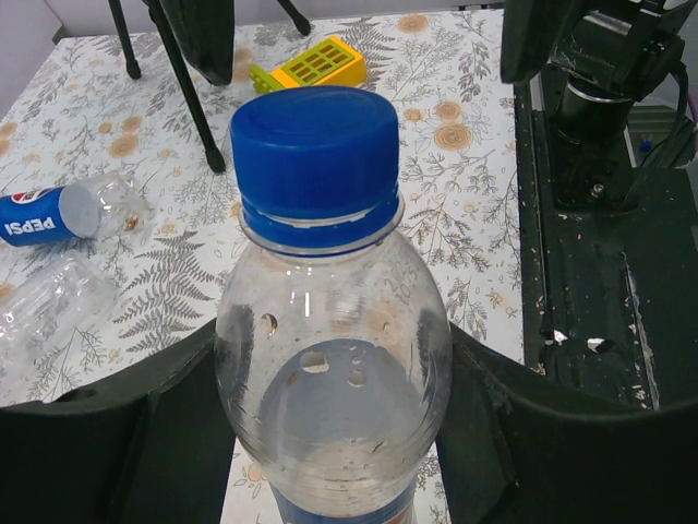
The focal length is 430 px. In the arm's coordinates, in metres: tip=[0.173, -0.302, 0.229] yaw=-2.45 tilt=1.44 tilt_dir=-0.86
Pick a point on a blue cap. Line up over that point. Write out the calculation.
Blue cap: at (316, 150)
Spot straight below the gripper: (336, 317)
Error right in the image: about 0.013 m (measured parallel to the ground, though from here the point appears left of the landing spot)
Error up in the image: about -0.015 m (measured parallel to the ground, though from here the point appears above the landing spot)
Image right, in the arm's axes = (cos(yaw), sin(yaw)) = (cos(-2.45), sin(-2.45)) = (-0.770, -0.638)
Image up, in the arm's axes = (-sin(yaw), cos(yaw)) = (0.638, -0.770)
Move = error right * image right + error up * image up = 0.013 * (-0.770, -0.638) + (-0.015) * (0.638, -0.770) = (-0.020, 0.003) m
New position = tip + move = (0.173, -0.302) + (-0.020, 0.003) = (0.153, -0.299) m
Length of the move = sqrt((-0.020)^2 + 0.003^2) = 0.02022 m
Lined up already (within 0.02 m)? 0.02022 >= 0.02, so no
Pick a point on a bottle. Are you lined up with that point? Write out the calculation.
Bottle: at (103, 206)
Spot straight below the gripper: (336, 317)
Error right in the image: about -0.281 m
Error up in the image: about 0.226 m
Image right, in the arm's axes = (cos(yaw), sin(yaw)) = (cos(-2.45), sin(-2.45)) = (-0.770, -0.638)
Image up, in the arm's axes = (-sin(yaw), cos(yaw)) = (0.638, -0.770)
Move = error right * image right + error up * image up = -0.281 * (-0.770, -0.638) + 0.226 * (0.638, -0.770) = (0.361, 0.005) m
New position = tip + move = (0.173, -0.302) + (0.361, 0.005) = (0.534, -0.297) m
Length of the move = sqrt(0.361^2 + 0.005^2) = 0.361 m
Lined up (within 0.02 m)? 0.361 >= 0.02, so no
